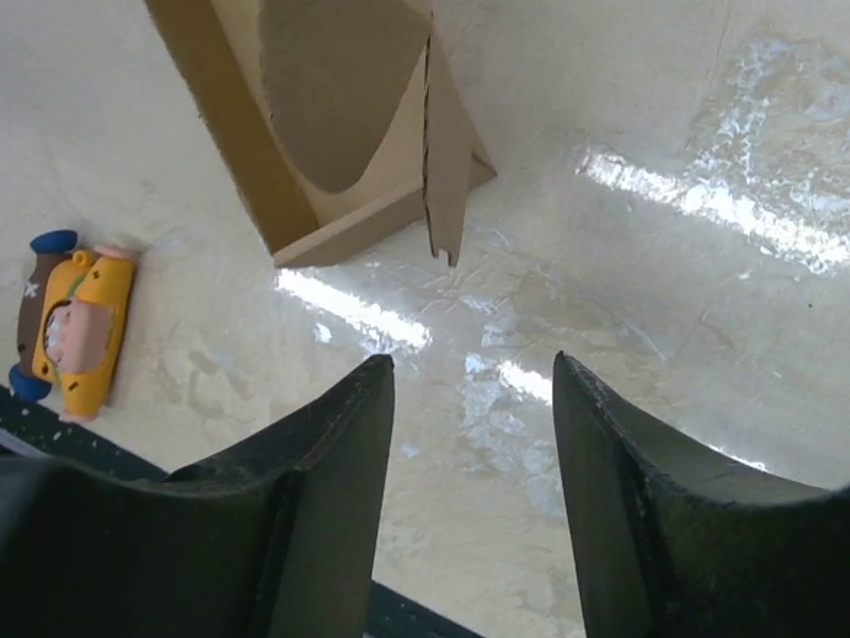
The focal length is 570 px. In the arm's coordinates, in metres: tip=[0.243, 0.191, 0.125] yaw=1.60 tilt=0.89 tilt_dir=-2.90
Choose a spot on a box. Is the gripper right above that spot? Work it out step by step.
Box: pixel (305, 48)
Spot straight below the gripper: (536, 335)
Offset right in the picture ≈ -0.010 m
Offset up in the picture ≈ 0.059 m
Picture right, in the arm's axes = (cos(yaw), sin(yaw)) = (cos(1.60), sin(1.60)) = (-0.029, 1.000)
Picture up, in the arm's axes = (-sin(yaw), cos(yaw)) = (-1.000, -0.029)
Move = offset right × picture right + offset up × picture up = -0.010 × (-0.029, 1.000) + 0.059 × (-1.000, -0.029) = (-0.059, -0.012) m
Target = tip + move = (0.243, 0.191) + (-0.059, -0.012) = (0.184, 0.179) m
Length of the move = √((-0.059)² + (-0.012)²) = 0.060 m
Lined up (within 0.02 m)? 0.060 ≥ 0.02, so no
